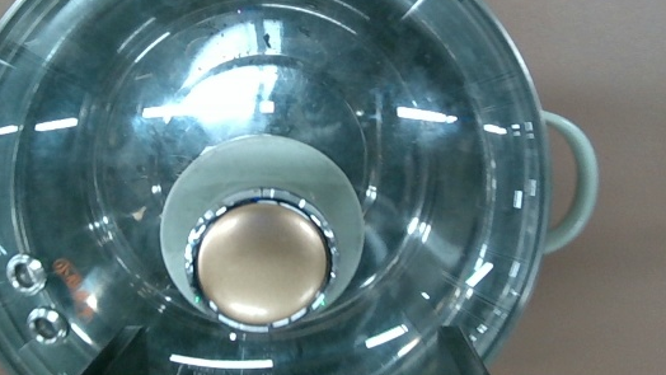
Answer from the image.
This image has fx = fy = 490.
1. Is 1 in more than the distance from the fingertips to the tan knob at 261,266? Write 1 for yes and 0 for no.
0
